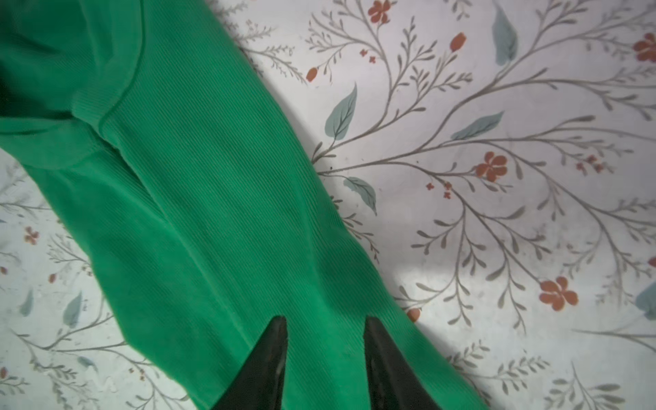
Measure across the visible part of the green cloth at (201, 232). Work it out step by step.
Real size: about 16.0 cm
Opposite edges: (107, 297), (308, 159)
Apparent size = sqrt((308 - 107)^2 + (297 - 159)^2) = 244 px
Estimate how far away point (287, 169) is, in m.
0.14
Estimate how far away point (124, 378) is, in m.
0.18
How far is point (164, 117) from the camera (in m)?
0.13
